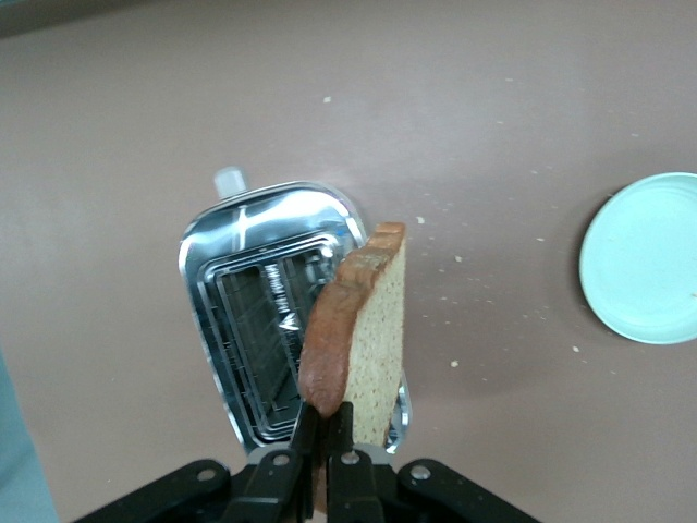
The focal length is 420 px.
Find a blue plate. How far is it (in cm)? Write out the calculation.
Location: (639, 242)
Edges: (638, 181), (638, 340)
Size in pixels = 340 - 181 = 159 px
True size ≈ 18.8 cm
Distance from the camera = focal length · true size / size in pixels = 420 · 18.8 / 159 = 49.7 cm
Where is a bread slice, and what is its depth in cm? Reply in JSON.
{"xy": [354, 332], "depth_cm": 15.3}
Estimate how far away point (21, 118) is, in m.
0.50
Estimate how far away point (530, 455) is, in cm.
54.5
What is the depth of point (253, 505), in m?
0.09
